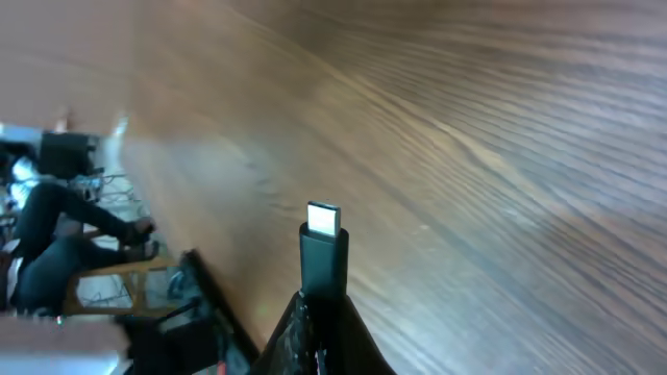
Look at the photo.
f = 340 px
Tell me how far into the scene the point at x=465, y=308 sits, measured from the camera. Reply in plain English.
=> 27.5 cm or so.
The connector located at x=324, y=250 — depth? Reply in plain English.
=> Somewhere near 8.3 cm.
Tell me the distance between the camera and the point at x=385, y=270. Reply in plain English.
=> About 32.4 cm from the camera.
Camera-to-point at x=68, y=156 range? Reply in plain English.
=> The depth is 277.0 cm.
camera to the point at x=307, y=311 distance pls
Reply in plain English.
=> The depth is 7.9 cm.
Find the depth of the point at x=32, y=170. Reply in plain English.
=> About 257.7 cm.
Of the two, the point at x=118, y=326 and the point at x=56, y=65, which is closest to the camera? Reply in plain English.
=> The point at x=118, y=326 is the nearer one.
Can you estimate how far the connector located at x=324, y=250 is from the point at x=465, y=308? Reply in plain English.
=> 23.8 cm
